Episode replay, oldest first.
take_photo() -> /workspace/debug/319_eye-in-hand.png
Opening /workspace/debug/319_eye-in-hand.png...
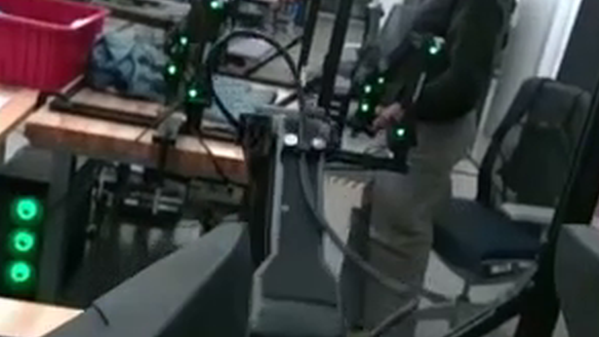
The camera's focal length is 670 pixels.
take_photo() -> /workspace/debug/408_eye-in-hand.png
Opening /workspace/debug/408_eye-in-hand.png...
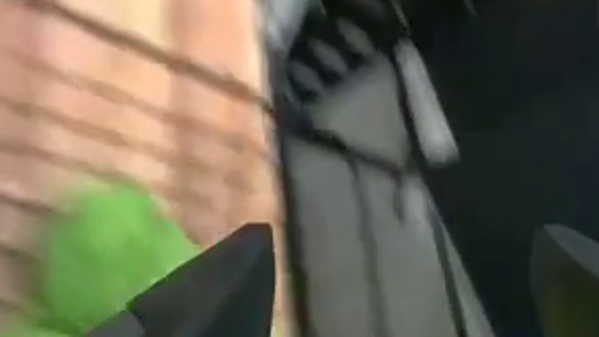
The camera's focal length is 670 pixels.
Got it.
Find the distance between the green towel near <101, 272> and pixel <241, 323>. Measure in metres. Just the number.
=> 0.28
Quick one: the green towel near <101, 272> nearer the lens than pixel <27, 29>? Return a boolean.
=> True
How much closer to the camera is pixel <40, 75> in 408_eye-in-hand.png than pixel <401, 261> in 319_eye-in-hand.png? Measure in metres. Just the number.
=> 1.92
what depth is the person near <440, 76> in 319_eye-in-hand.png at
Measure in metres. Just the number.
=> 2.04
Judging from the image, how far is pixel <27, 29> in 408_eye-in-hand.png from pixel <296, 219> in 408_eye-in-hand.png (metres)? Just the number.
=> 0.23
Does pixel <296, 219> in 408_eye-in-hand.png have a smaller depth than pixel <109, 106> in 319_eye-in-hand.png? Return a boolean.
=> True
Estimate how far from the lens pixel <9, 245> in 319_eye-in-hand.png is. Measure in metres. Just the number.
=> 2.31
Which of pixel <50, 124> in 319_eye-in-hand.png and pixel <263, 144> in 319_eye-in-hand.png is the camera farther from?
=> pixel <50, 124> in 319_eye-in-hand.png
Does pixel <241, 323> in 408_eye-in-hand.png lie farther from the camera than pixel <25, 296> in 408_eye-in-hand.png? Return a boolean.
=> False
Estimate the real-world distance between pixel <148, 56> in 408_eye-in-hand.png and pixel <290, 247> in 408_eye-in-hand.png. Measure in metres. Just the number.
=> 0.17
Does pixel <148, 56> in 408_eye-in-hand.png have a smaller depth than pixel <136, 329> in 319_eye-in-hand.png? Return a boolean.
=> False
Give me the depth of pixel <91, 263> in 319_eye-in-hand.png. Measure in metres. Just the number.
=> 2.62
